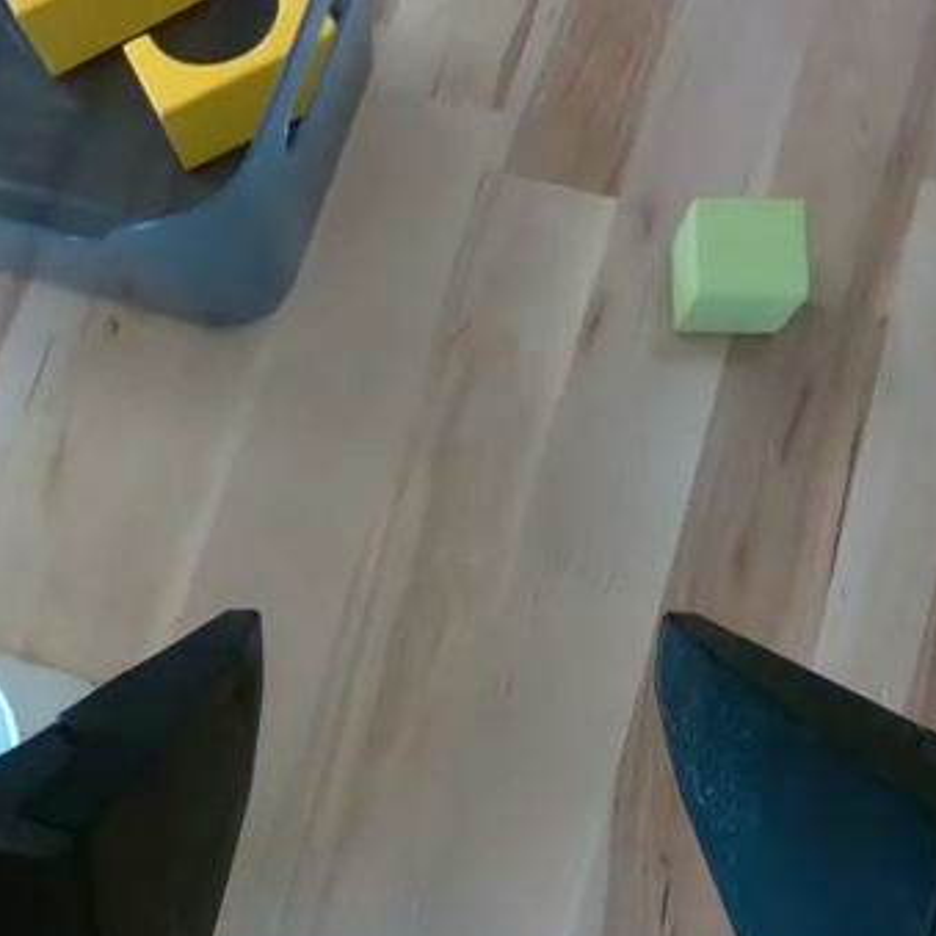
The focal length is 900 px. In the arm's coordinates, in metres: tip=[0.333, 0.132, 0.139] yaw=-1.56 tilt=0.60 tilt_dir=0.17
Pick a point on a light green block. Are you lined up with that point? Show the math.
Light green block: at (746, 233)
Where the gripper would land if lowered straight down: (489, 695)
Gap right in the picture ≈ 0.075 m
Gap up in the picture ≈ 0.125 m
Picture right, in the arm's axes = (cos(yaw), sin(yaw)) = (cos(-1.56), sin(-1.56)) = (0.011, -1.000)
Picture up, in the arm's axes = (-sin(yaw), cos(yaw)) = (1.000, 0.011)
Move = gap right * picture right + gap up * picture up = 0.075 * (0.011, -1.000) + 0.125 * (1.000, 0.011) = (0.126, -0.074) m
New position = tip + move = (0.333, 0.132) + (0.126, -0.074) = (0.459, 0.058) m
Distance to move = sqrt(0.126^2 + (-0.074)^2) = 0.146 m
Lined up (within 0.02 m)? 0.146 >= 0.02, so no
